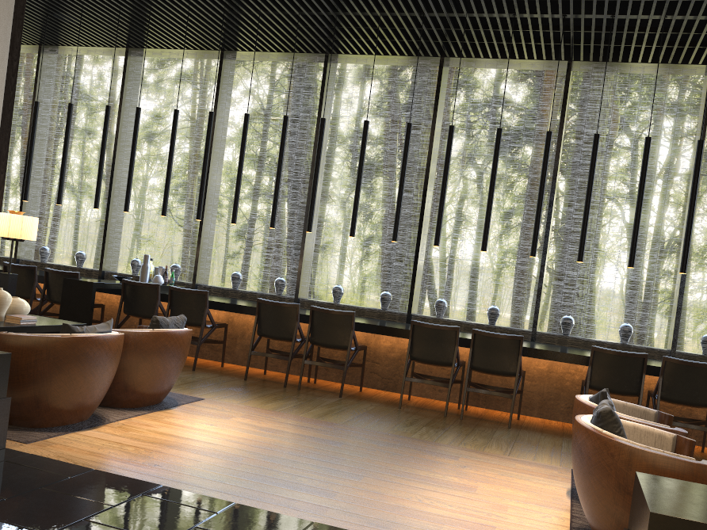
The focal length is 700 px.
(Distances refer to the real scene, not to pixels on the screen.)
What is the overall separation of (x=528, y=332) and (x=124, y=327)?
4.79m

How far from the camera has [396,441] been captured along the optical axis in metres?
5.06

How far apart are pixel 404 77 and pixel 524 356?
389cm

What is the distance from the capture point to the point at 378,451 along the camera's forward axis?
15.4 feet

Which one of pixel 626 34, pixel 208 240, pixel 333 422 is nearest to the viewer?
pixel 333 422

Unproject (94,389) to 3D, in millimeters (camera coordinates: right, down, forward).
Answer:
(-1610, 776, 4359)

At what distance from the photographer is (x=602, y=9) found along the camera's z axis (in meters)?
7.20

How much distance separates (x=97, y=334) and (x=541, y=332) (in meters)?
5.37

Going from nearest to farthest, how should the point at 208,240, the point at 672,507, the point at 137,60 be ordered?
the point at 672,507 < the point at 208,240 < the point at 137,60

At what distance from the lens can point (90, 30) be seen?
373 inches

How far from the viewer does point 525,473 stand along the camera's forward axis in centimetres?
460

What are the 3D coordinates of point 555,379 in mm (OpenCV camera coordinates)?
(1985, 1132, 6843)

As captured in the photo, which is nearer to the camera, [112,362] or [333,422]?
[112,362]

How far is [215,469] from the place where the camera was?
151 inches

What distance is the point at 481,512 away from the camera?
3.66 m

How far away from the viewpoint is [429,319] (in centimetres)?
853

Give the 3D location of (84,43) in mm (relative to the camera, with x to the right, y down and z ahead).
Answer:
(-3773, -3107, 10019)

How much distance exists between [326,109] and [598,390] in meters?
4.99

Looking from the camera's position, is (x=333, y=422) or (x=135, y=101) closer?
(x=333, y=422)

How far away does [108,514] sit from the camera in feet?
9.76

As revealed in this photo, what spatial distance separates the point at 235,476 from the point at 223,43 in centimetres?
682

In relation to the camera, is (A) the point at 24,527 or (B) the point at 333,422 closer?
(A) the point at 24,527

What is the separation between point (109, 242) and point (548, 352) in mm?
6429
